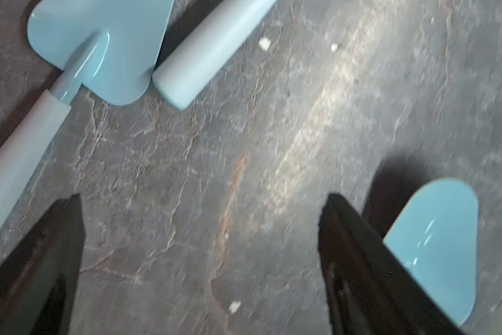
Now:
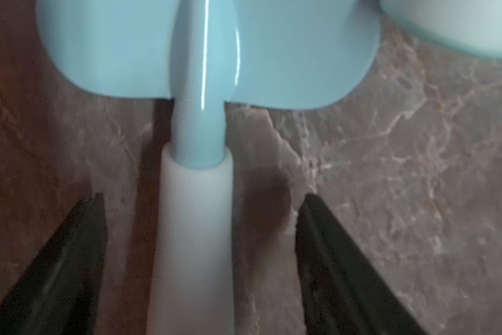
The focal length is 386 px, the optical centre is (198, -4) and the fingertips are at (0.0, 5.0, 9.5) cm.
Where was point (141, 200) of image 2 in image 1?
[13, 114]
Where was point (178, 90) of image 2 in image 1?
[67, 68]
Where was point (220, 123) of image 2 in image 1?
[75, 91]
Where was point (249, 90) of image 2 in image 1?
[94, 84]
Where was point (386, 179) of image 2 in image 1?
[123, 158]
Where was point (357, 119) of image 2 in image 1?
[126, 124]
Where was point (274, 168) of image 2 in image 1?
[82, 129]
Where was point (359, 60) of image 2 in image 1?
[137, 95]
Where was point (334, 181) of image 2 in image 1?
[103, 149]
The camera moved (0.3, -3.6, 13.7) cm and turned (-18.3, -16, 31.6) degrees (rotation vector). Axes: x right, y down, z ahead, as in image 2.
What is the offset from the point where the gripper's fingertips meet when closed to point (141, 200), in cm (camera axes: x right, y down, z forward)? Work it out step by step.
Match in image 1: (13, 114)
Lens distortion: small
Corrected for the turn = (13, 114) rotated by (18.3, 16, -31.6) degrees = (181, 30)
Disparity in y = 30 − 200 = -170 px
Pixels from centre = 30 − (-4) = 34 px
Depth = (focal length × move down − pixels from centre × move ahead) / disparity = (386 × (-3.6) − 34 × 13.7) / (-170) = (-1389.6 − 465.8) / (-170) = -1855.4 / (-170) = 10.9 cm
Right of the camera ≈ -1.6 cm
Down from the camera ≈ 5.4 cm
Offset = (right, down, depth) − fingertips = (-1.6, 5.4, 10.9) − (0.0, 5.0, 9.5) = (-1.6, 0.4, 1.4) cm
Between the fingers? maybe
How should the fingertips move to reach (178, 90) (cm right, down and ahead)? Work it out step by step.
Match in image 1: (67, 68)
Lens distortion: small
Corrected for the turn = (67, 68) rotated by (18.3, 16, -31.6) degrees = (197, -26)
Disparity in y = -26 − 90 = -116 px
Pixels from centre = -26 − (-4) = -22 px
Depth = (focal length × move down − pixels from centre × move ahead) / disparity = (386 × (-3.6) − (-22) × 13.7) / (-116) = (-1389.6 − (-301.4)) / (-116) = -1088.2 / (-116) = 9.4 cm
Right of the camera ≈ -0.5 cm
Down from the camera ≈ 2.1 cm
Offset = (right, down, depth) − fingertips = (-0.5, 2.1, 9.4) − (0.0, 5.0, 9.5) = (-0.5, -2.9, -0.1) cm
Between the fingers? no
